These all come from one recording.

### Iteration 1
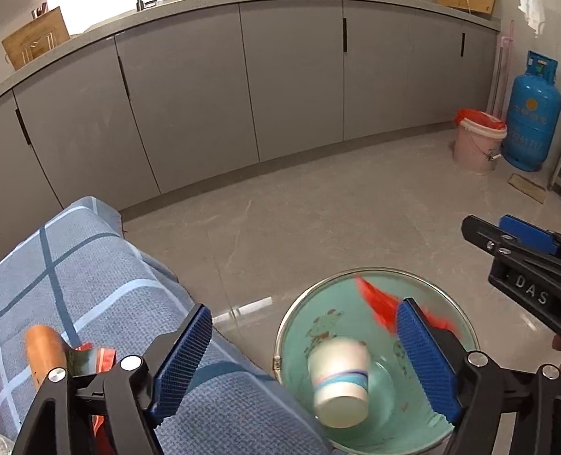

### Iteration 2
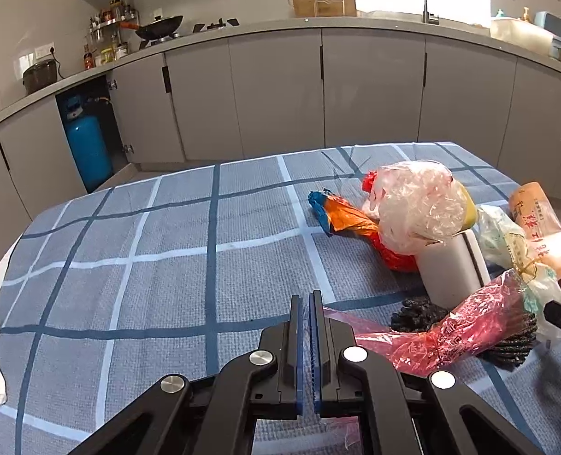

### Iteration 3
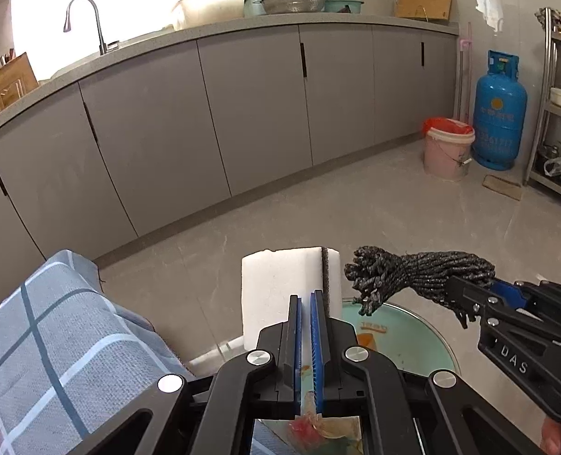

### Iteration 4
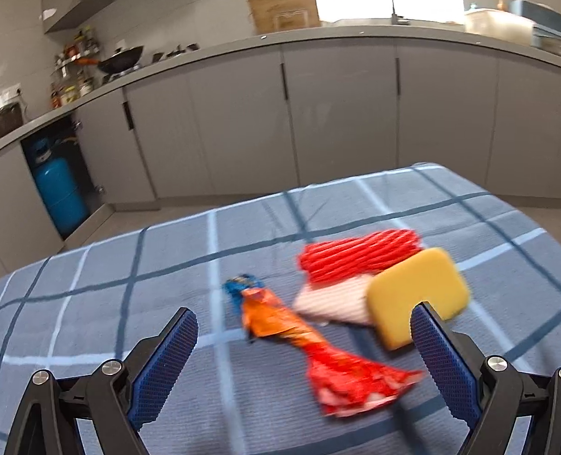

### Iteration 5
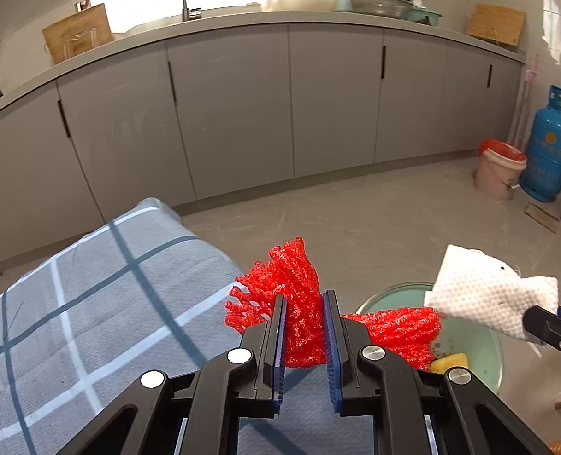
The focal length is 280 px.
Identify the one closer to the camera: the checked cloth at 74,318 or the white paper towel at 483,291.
The white paper towel.
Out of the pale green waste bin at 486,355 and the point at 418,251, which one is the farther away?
The point at 418,251.
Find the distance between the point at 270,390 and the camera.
About 66 millimeters.
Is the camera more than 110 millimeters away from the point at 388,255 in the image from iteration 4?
Yes.
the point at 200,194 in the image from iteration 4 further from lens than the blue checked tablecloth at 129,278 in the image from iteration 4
Yes.
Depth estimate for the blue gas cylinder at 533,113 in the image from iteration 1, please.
About 906 millimeters.
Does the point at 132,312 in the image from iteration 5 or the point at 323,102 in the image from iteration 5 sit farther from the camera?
The point at 323,102 in the image from iteration 5.
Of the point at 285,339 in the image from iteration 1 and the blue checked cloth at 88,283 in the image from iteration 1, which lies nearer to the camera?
The blue checked cloth at 88,283 in the image from iteration 1.
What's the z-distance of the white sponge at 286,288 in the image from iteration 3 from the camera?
About 128 millimeters.
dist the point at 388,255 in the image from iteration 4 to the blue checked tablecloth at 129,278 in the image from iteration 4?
About 279 millimeters.
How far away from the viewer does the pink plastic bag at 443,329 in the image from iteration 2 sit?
About 112 millimeters.
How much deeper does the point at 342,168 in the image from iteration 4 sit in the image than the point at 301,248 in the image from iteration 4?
About 871 millimeters.
